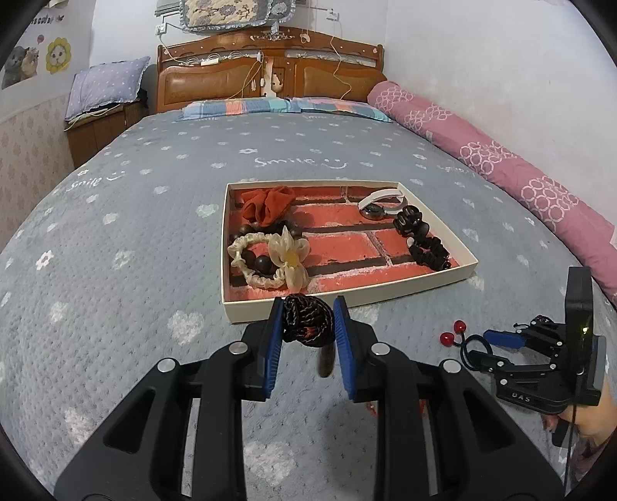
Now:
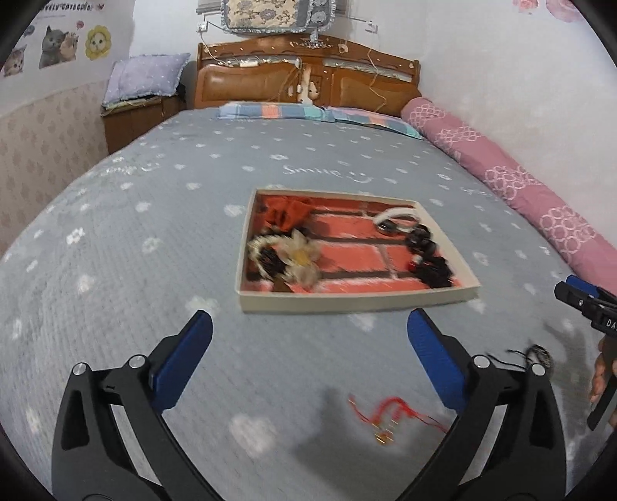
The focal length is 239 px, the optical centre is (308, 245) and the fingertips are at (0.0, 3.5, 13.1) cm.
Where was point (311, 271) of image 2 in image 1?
[302, 268]
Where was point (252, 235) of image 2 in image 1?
[230, 235]
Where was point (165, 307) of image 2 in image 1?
[144, 329]
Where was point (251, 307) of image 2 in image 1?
[241, 318]
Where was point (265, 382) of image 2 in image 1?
[271, 402]
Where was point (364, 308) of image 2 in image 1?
[364, 301]
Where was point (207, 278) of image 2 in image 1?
[187, 290]
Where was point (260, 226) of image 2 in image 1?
[238, 225]
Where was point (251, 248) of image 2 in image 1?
[232, 251]
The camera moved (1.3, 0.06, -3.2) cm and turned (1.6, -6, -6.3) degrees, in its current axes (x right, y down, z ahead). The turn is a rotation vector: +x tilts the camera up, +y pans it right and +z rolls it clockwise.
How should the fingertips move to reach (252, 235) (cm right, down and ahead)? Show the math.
In image 1: (230, 235)
Lens distortion: small
With the camera's turn undone = (230, 235) rotated by (-1.6, 6, 6.3) degrees = (258, 235)
Shift in x = 258 − 252 = 6 px, too small to triangulate
Depth by eye ≈ 35.0 cm
Right of the camera ≈ -8.4 cm
Down from the camera ≈ -1.5 cm
Offset = (right, down, depth) − fingertips = (-8.4, -1.5, 35.0) − (0.0, 3.5, 13.1) = (-8.4, -5.0, 21.9) cm
Would closing now pinch that exact spot? no
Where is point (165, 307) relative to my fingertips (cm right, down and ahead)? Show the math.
In image 1: (144, 329)
Lens distortion: too large to triangulate
Depth by eye ≈ 24.0 cm
Right of the camera ≈ -17.0 cm
Down from the camera ≈ 7.3 cm
Offset = (right, down, depth) − fingertips = (-17.0, 7.3, 24.0) − (0.0, 3.5, 13.1) = (-17.0, 3.8, 10.9) cm
Would closing now pinch that exact spot? no
